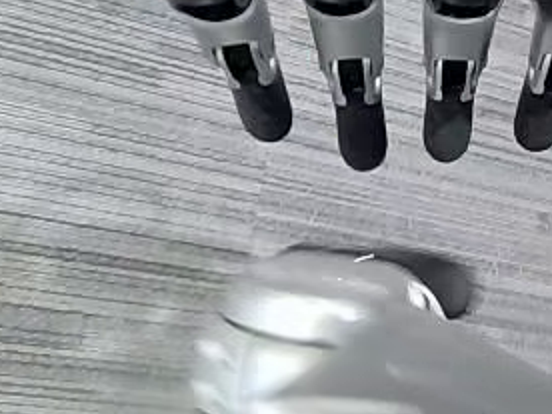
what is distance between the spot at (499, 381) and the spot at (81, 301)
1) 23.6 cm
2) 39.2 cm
2

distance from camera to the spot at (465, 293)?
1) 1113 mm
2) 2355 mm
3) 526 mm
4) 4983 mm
3

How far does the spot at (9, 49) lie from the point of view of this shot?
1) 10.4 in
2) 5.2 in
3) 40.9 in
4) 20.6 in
4

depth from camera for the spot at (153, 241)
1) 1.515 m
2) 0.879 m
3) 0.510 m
3

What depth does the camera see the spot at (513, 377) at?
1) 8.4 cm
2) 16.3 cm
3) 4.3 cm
2

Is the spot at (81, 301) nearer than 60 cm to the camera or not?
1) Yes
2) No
1

